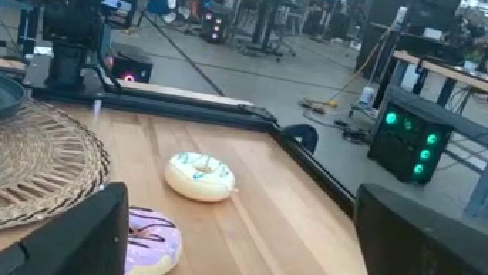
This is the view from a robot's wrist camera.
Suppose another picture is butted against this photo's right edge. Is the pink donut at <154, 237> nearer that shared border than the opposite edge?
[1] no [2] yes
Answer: 1
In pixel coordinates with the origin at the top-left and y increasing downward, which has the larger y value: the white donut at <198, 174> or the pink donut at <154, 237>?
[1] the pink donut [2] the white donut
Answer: 1
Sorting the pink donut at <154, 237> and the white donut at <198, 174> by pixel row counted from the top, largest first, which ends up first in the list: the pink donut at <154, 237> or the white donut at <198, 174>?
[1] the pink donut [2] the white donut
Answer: 1
